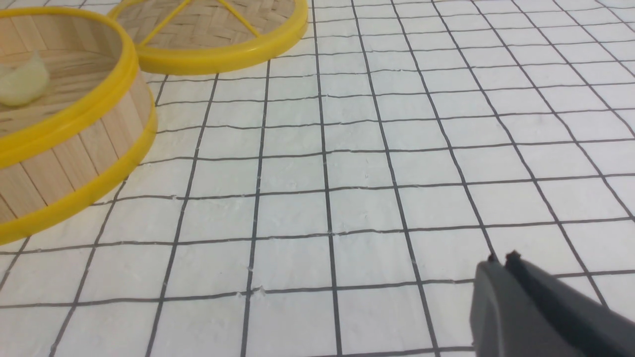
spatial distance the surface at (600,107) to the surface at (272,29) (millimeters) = 309
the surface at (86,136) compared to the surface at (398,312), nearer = surface at (398,312)
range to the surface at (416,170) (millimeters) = 319
